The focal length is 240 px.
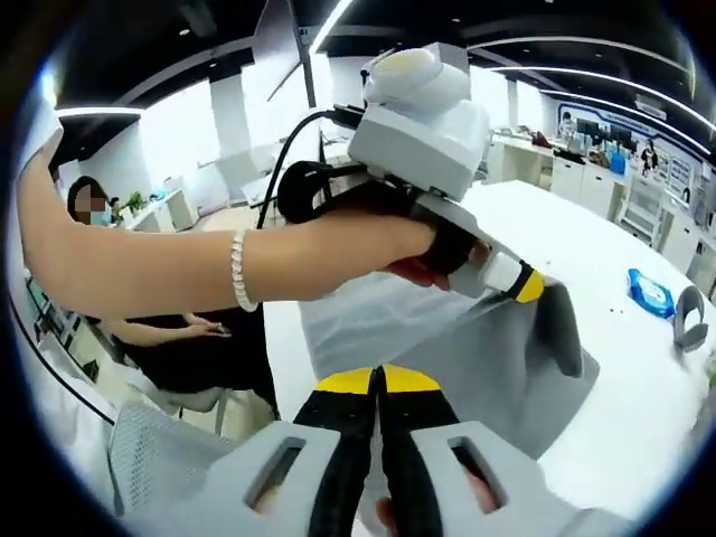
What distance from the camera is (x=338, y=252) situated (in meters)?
0.12

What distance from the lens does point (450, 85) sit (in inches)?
3.32

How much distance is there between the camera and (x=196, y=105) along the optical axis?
9.367ft

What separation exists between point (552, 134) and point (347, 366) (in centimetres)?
778.8

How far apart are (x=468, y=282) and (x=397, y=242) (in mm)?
53

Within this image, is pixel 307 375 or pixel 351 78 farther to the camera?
pixel 351 78

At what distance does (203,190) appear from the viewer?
3689mm

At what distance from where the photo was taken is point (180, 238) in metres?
0.12

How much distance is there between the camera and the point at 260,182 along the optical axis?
0.88m

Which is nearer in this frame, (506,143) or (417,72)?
(417,72)

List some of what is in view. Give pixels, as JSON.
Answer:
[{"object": "towel", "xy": [470, 347]}, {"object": "table", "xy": [628, 393]}, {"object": "seated person", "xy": [168, 324]}, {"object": "mesh chair", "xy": [158, 459]}]

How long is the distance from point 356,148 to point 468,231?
0.231 ft

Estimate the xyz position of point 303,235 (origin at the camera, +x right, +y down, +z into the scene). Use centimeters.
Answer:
(-3.5, -1.3, 12.2)

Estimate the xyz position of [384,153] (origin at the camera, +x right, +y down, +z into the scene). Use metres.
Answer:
(0.007, -0.051, 0.105)

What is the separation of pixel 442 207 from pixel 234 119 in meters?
4.95

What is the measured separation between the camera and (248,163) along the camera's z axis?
6.655ft

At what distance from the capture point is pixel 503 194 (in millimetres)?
813

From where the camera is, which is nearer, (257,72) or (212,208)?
(257,72)
